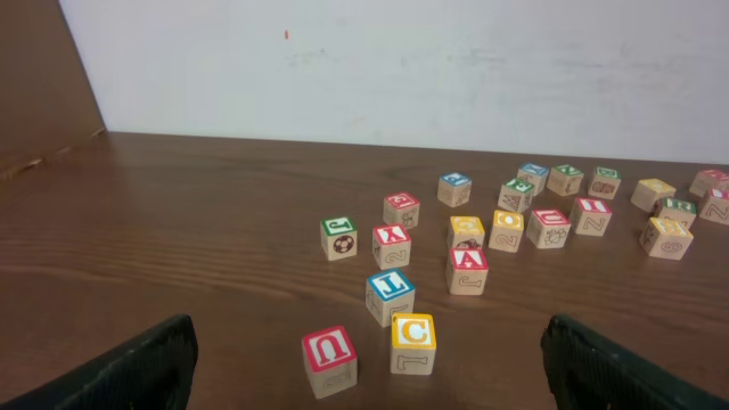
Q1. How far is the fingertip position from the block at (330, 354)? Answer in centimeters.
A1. approx. 16.3 cm

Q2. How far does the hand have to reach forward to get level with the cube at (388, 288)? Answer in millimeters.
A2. approx. 166 mm

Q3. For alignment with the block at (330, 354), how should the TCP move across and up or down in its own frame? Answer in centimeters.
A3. left by 2.3 cm / down by 12.3 cm

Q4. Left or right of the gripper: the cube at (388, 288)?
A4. right

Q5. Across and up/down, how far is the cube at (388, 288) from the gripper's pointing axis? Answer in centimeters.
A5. right by 1.8 cm / down by 11.8 cm

